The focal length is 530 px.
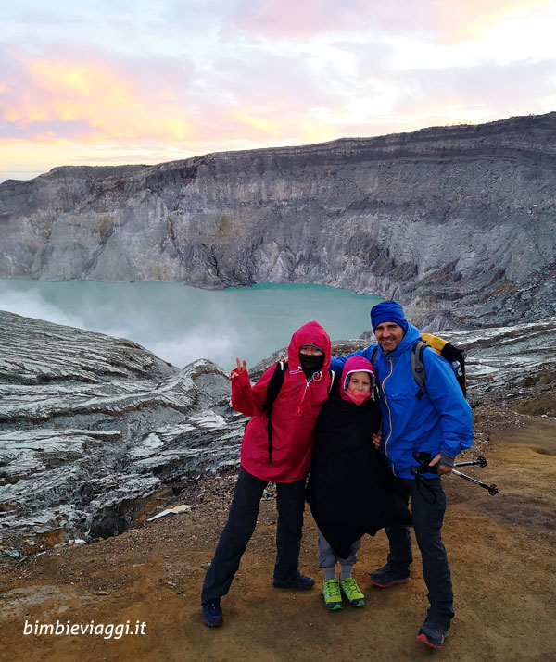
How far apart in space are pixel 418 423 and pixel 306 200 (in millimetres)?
54807

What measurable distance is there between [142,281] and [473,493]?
5667 centimetres

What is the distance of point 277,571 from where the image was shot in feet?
15.0

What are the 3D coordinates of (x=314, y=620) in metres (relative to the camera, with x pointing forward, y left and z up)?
(4.09, -0.28, -2.26)

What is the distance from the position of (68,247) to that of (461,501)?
64.9m

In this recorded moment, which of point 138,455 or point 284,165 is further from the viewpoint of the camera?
point 284,165

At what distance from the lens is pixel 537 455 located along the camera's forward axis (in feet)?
26.0

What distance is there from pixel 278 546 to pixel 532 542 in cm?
260

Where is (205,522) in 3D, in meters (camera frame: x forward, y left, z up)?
(6.70, 0.93, -2.44)

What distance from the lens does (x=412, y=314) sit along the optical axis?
126ft

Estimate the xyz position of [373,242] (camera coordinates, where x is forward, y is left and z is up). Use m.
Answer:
(51.16, -9.33, 8.65)

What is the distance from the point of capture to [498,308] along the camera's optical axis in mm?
31531

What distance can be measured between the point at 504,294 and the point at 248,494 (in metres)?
32.7

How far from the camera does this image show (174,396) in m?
16.6

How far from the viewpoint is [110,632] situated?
13.6 feet

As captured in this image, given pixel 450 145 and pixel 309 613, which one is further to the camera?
pixel 450 145

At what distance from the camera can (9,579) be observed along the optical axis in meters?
5.71

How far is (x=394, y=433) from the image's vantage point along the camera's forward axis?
3875 millimetres

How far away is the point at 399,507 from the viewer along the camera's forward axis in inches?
160

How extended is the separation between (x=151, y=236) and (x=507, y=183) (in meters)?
37.4

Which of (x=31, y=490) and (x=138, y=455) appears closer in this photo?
(x=31, y=490)

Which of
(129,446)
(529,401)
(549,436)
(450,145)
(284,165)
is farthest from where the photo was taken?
(284,165)

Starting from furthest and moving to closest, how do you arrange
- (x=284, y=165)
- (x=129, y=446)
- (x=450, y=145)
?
(x=284, y=165)
(x=450, y=145)
(x=129, y=446)
